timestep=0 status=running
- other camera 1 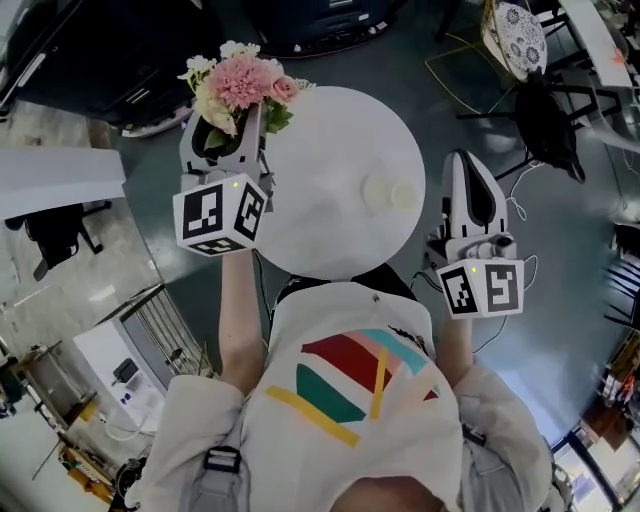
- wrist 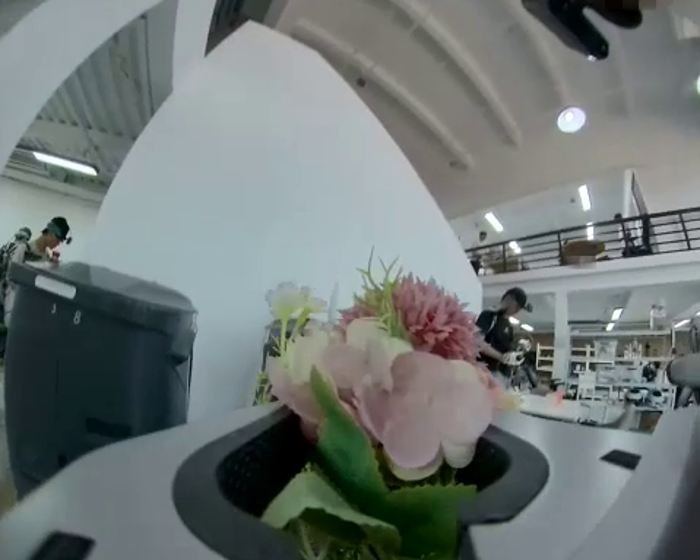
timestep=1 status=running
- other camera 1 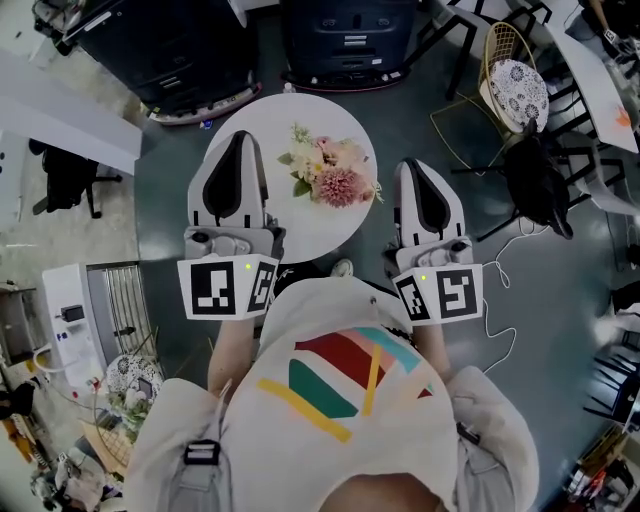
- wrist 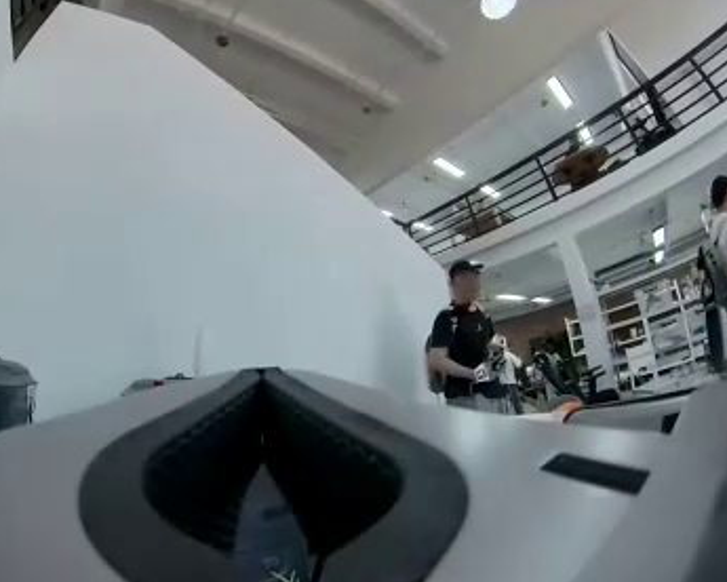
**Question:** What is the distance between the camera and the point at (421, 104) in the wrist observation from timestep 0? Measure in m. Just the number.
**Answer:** 4.17

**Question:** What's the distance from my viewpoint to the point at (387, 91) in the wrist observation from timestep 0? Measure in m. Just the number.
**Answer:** 3.93

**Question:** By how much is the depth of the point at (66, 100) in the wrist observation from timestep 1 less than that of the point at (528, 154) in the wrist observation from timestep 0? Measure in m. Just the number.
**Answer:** 3.13

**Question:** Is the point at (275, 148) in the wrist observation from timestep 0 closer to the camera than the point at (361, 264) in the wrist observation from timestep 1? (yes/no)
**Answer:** Yes.

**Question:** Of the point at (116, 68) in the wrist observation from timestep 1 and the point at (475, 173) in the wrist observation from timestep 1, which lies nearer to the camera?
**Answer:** point at (116, 68) in the wrist observation from timestep 1

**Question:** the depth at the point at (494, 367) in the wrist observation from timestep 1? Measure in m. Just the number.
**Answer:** 1.95

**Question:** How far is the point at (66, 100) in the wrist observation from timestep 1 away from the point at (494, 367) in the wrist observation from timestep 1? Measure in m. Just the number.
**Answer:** 2.99

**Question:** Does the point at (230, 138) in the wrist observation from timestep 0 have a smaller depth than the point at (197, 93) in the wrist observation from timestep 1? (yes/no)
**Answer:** Yes.

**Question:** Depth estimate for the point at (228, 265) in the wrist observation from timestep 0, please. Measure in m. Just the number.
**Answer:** 1.19

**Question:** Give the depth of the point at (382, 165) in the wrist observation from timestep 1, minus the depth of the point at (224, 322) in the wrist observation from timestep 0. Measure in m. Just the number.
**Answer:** 5.59

